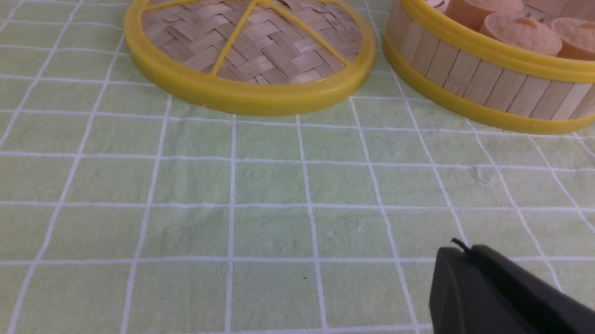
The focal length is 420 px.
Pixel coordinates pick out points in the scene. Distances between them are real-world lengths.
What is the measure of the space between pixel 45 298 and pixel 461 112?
317mm

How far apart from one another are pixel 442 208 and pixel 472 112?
113 millimetres

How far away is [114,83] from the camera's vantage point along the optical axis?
0.315m

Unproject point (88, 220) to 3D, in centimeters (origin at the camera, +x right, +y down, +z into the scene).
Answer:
(-11.6, 2.7, 23.1)

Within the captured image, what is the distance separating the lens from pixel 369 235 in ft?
0.830

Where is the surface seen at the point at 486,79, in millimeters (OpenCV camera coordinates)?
(145, -72, 326)

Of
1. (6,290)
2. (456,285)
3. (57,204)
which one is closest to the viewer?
(456,285)

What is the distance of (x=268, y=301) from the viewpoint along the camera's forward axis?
214 mm

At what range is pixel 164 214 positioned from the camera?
0.241 metres

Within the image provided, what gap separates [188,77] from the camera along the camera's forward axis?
0.998 ft

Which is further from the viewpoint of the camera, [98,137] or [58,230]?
[98,137]

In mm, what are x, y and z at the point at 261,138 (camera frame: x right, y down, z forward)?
(-27, -24, 297)

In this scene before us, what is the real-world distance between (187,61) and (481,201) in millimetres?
233

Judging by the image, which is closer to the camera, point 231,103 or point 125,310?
point 125,310

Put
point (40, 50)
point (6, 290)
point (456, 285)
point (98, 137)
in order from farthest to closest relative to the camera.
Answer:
point (40, 50) > point (98, 137) > point (6, 290) > point (456, 285)

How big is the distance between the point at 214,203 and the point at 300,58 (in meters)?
0.147

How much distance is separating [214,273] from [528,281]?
0.160 meters

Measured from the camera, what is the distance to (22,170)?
0.248 m

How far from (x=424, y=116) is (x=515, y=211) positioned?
0.104m

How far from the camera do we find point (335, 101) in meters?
0.335

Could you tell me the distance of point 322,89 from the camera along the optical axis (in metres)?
0.323

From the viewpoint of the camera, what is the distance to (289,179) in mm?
274

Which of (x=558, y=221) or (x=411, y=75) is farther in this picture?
(x=411, y=75)
